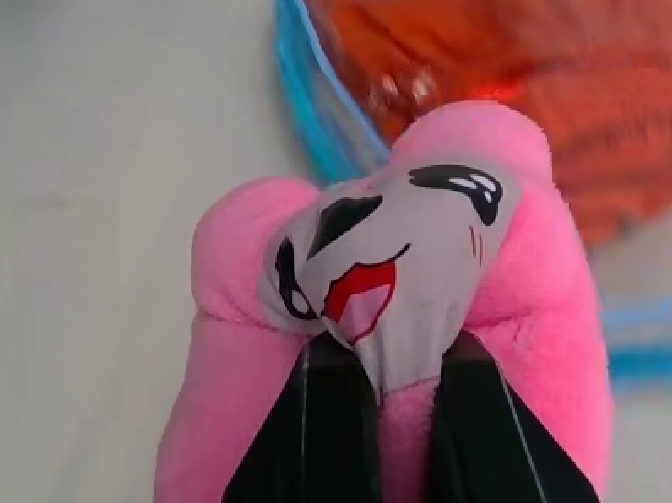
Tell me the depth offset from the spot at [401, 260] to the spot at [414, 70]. 7.1 inches farther.
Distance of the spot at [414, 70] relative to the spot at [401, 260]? approx 7.7 inches
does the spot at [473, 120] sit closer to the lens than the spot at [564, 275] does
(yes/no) No.
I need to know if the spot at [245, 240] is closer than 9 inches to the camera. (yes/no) Yes.
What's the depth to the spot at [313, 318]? It's roughly 3.6 inches from the lens.
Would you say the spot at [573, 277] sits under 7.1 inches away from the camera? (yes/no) Yes.
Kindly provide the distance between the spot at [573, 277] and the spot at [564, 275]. 0.1 inches or so.
